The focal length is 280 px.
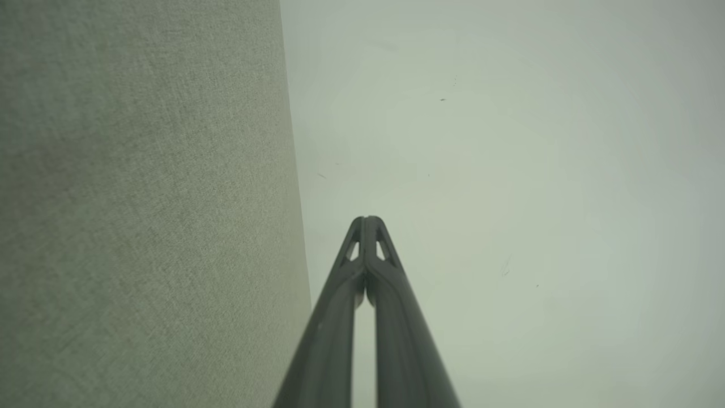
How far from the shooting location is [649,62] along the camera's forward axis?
16.06 inches

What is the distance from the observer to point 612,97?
0.437m

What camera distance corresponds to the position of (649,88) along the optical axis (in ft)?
1.384

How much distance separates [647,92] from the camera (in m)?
0.425

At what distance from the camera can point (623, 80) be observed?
42.4 cm

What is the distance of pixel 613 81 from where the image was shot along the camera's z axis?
1.400 feet

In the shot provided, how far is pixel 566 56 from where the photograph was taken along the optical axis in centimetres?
42.4

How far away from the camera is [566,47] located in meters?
0.420
